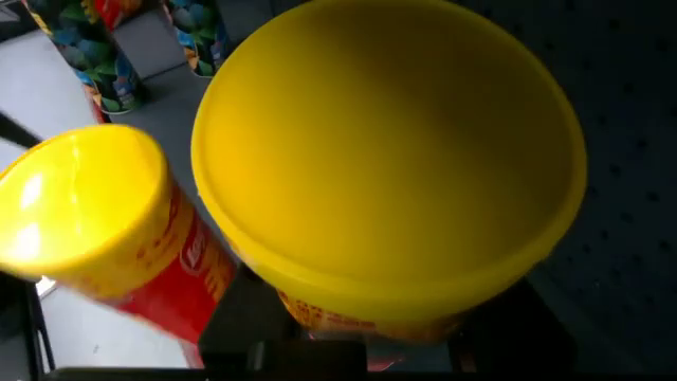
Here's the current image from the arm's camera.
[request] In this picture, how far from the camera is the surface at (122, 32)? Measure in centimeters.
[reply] about 58.0 centimeters
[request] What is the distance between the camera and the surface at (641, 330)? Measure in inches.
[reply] about 10.4 inches
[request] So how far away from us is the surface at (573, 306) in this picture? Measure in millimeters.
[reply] about 305 millimeters
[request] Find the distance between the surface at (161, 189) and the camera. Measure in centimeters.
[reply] about 12.6 centimeters
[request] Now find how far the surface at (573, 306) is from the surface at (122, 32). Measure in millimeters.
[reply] about 735 millimeters
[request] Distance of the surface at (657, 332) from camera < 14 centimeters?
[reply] no
